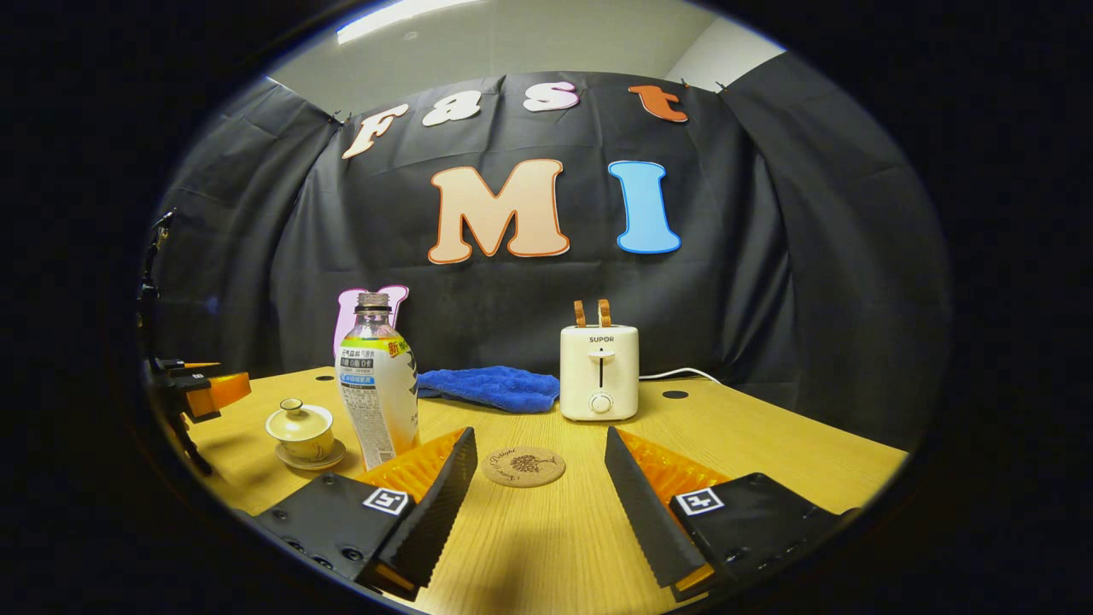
Input: For an observer way out past the white toaster and the bottle @ (377, 366), facing the camera, which would be the foreground object, the white toaster or the bottle @ (377, 366)?
Output: The white toaster
Input: Suppose someone at the camera is told the white toaster is leftward of the bottle @ (377, 366). Were they told the truth?
Output: No
Input: Which way does the bottle @ (377, 366) slide in the picture if it's pulled toward the white toaster, right or left?
Output: Right
